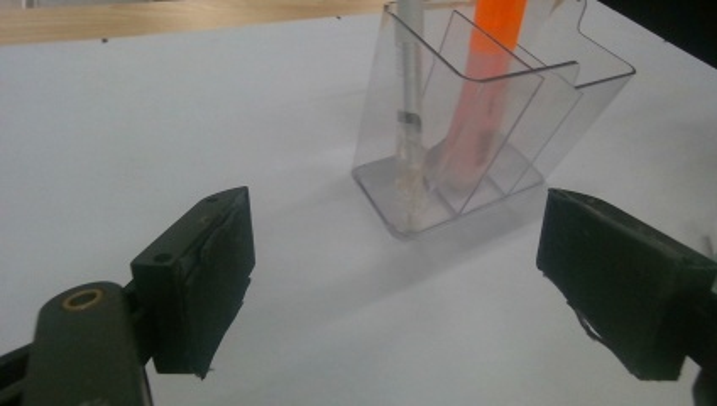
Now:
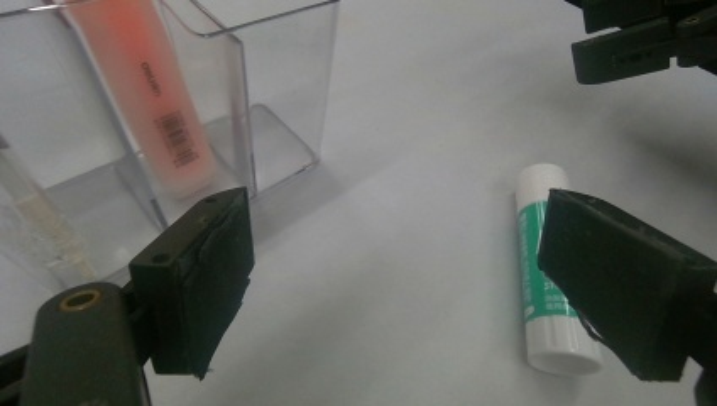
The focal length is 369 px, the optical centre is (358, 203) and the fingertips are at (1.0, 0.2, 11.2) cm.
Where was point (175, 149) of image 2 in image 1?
[479, 154]
